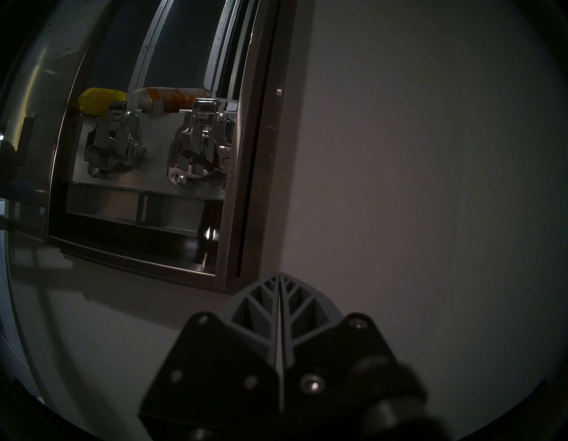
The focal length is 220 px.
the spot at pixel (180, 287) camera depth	281mm
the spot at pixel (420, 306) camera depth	258mm
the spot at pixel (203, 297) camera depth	280mm
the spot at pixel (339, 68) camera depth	258mm
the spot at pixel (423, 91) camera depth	251mm
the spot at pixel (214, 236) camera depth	231mm
